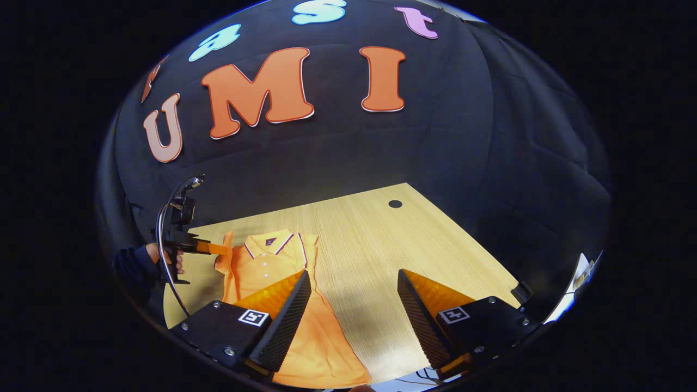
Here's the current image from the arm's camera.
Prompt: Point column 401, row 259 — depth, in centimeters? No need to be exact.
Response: The depth is 42 centimeters.

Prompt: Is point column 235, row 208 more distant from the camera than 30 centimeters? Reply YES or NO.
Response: YES

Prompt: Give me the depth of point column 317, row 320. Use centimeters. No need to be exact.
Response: 28 centimeters or so.

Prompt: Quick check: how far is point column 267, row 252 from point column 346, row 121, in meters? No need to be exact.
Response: Looks like 0.53 meters.

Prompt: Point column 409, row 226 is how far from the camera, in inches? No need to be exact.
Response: About 21 inches from the camera.

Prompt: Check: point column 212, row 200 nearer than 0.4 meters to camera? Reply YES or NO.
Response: NO

